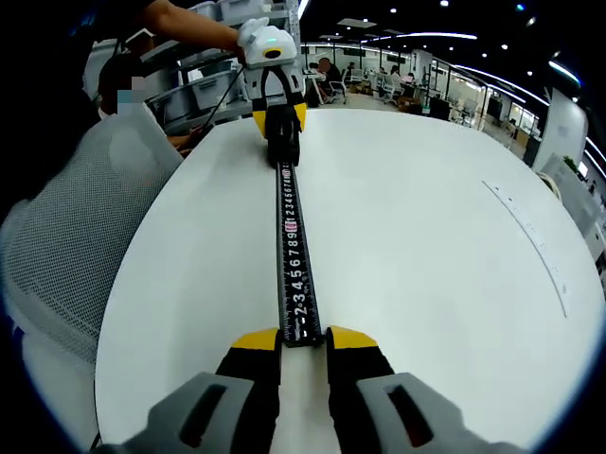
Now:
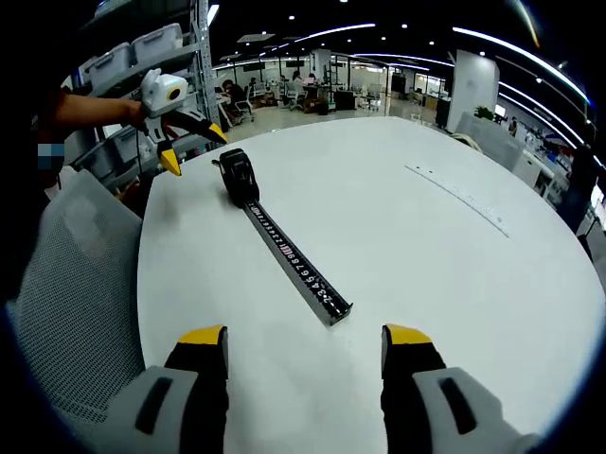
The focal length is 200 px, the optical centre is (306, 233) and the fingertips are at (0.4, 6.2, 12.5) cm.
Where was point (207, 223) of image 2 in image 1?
[235, 177]
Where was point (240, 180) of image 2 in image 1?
[279, 135]
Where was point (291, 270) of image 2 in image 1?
[281, 253]
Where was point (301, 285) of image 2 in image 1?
[281, 276]
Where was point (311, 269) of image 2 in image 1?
[305, 260]
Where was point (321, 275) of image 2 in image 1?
[311, 274]
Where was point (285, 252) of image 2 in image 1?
[288, 228]
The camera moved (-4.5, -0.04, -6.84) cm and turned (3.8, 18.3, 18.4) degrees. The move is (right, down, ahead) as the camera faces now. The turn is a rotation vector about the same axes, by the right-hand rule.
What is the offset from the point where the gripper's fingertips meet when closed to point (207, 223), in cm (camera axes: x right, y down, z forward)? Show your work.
In image 1: (235, 177)
Lens distortion: small
Corrected for the turn = (235, 177) rotated by (-3.8, -18.3, -18.4) degrees = (137, 222)
Parallax in x = 137 - 207 = -70 px
Pixels from centre = 137 - 306 = -169 px
Depth = (focal length · move right - pixels from centre · move ahead) / parallax = (200 · (-4.5) - (-169) · (-6.84)) / (-70) = (-900 - 1155.96) / (-70) = -2055.96 / (-70) = 29.4 cm
Right of the camera ≈ -15.8 cm
Down from the camera ≈ -1.5 cm
Offset = (right, down, depth) - fingertips = (-15.8, -1.5, 29.4) - (0.4, 6.2, 12.5) = (-16.2, -7.7, 16.9) cm
Between the fingers? no
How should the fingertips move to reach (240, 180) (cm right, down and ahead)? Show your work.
In image 1: (279, 135)
Lens distortion: small
Corrected for the turn = (279, 135) rotated by (-3.8, -18.3, -18.4) degrees = (180, 165)
Parallax in x = 180 - 240 = -60 px
Pixels from centre = 180 - 306 = -126 px
Depth = (focal length · move right - pixels from centre · move ahead) / parallax = (200 · (-4.5) - (-126) · (-6.84)) / (-60) = (-900 - 861.84) / (-60) = -1761.84 / (-60) = 29.4 cm
Right of the camera ≈ -10.4 cm
Down from the camera ≈ -8.3 cm
Offset = (right, down, depth) - fingertips = (-10.4, -8.3, 29.4) - (0.4, 6.2, 12.5) = (-10.8, -14.5, 16.9) cm
Between the fingers? no
